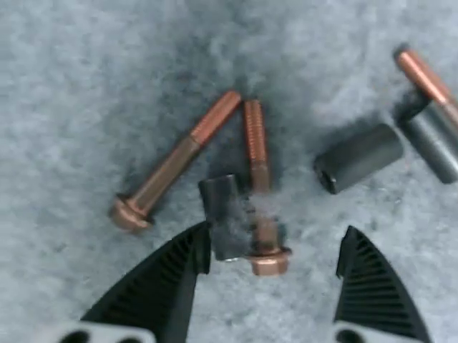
### Please estimate the real-world length of the loose sleeve at 358,158, taking its longest visible dimension. Reply in plain English.
Lengthwise, the loose sleeve at 358,158 comes in at around 3.9 cm.

### Along the viewing direction, how far away is the bolt at 255,153? Reply in plain English.
The camera's distance to the bolt at 255,153 comes out to 14.1 cm.

### How far do you reckon the copper shank at 418,71 is from the short dark sleeve at 223,215? Reply in plain English.
The Euclidean distance from the copper shank at 418,71 to the short dark sleeve at 223,215 measures 10.8 cm.

### how wide the loose sleeve at 358,158 is? Reply in plain English.
To grasp the loose sleeve at 358,158, the gripper must open about 1.8 cm.

